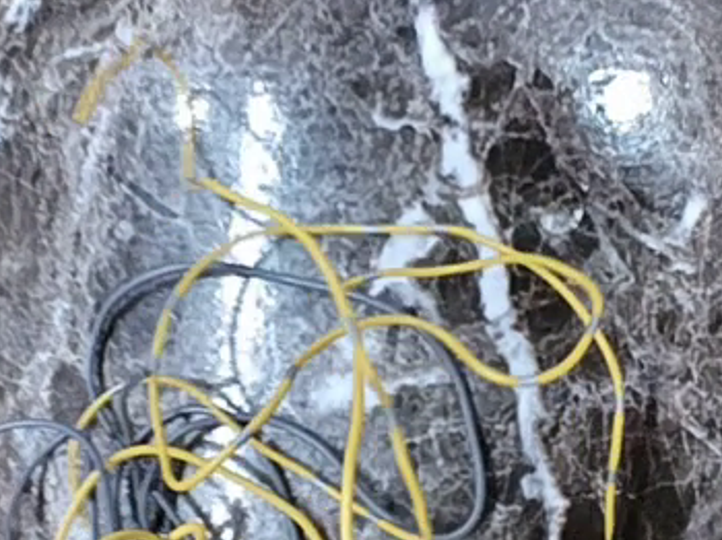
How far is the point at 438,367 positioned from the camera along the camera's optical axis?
13.1cm

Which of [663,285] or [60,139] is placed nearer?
[663,285]

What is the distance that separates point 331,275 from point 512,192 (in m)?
0.039

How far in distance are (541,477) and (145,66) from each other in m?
0.129

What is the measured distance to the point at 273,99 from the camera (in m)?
0.151

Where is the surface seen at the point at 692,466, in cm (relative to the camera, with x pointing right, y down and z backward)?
(6.0, 3.5, -11.5)

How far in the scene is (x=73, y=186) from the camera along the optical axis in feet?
0.529

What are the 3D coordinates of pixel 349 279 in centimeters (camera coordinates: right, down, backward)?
(-0.2, 0.2, -13.8)

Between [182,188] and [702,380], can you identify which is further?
[182,188]

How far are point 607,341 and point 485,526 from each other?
4.1 cm

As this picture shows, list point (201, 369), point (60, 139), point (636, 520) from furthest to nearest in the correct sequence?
point (60, 139), point (201, 369), point (636, 520)

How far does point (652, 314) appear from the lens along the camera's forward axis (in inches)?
4.78

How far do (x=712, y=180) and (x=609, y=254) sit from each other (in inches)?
1.00

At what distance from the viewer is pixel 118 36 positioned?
167 millimetres

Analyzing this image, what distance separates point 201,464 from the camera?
0.454ft

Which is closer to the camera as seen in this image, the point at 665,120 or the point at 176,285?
the point at 665,120

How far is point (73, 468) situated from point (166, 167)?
0.235 feet

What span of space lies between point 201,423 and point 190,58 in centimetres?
8.4

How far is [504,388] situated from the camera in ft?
0.415

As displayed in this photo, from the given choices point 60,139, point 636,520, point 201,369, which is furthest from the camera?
point 60,139

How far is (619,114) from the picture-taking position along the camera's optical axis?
0.129 meters

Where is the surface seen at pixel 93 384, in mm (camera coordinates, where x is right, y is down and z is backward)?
(-60, 25, -150)

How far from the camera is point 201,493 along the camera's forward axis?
5.47 inches
